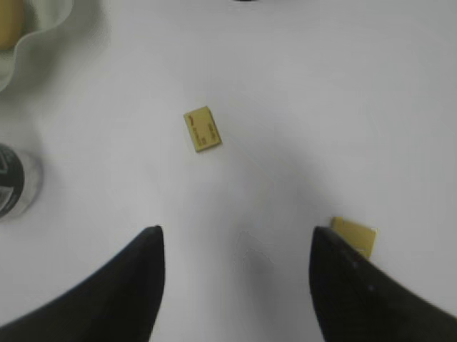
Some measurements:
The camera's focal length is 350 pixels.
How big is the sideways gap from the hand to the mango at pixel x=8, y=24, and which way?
6.9 inches left
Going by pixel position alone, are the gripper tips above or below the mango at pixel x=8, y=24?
below
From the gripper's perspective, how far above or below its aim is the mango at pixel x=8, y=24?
2.8 inches up
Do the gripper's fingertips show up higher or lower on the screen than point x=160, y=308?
higher
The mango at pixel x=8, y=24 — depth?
approximately 10.8 inches
